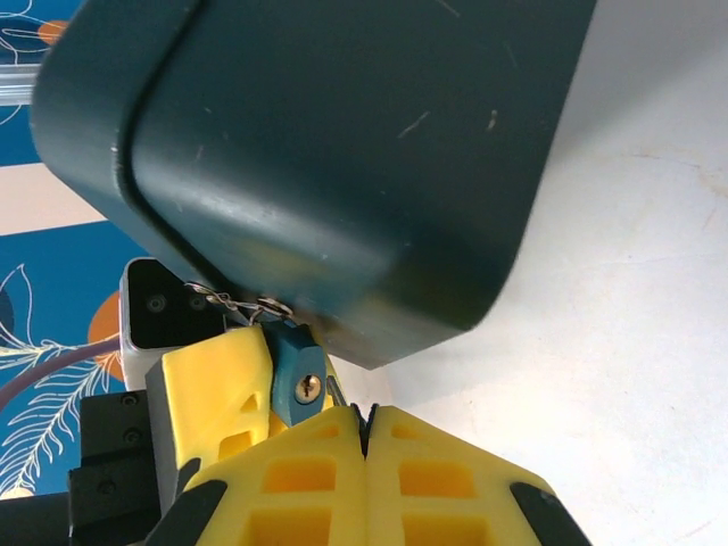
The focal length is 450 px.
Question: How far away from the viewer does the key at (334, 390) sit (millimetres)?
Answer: 136

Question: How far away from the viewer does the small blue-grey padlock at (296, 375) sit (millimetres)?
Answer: 120

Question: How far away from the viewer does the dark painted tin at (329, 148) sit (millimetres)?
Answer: 66

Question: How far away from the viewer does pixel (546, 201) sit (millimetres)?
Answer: 190

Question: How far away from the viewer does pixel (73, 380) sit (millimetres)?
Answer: 639

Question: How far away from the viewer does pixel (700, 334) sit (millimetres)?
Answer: 140

